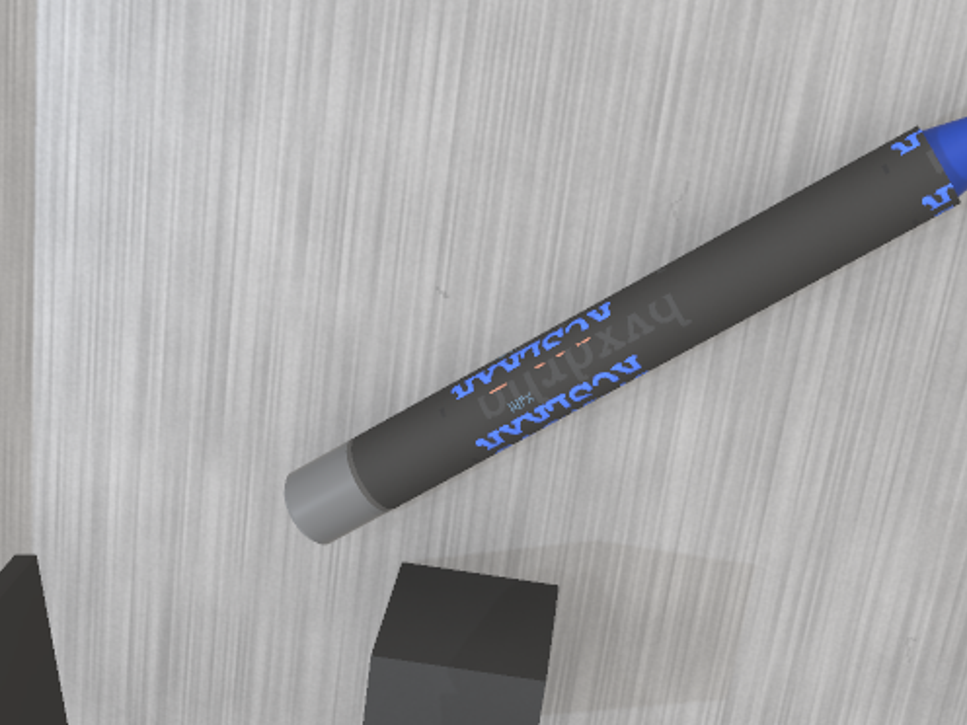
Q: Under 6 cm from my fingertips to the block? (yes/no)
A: no
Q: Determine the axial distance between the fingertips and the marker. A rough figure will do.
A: 11 cm
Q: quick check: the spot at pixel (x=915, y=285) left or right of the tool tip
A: right
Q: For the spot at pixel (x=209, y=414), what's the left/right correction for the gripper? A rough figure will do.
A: left by 8 cm
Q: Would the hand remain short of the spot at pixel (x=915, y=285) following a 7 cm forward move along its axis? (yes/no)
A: yes
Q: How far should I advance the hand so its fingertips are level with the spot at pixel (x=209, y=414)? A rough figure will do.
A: 13 cm
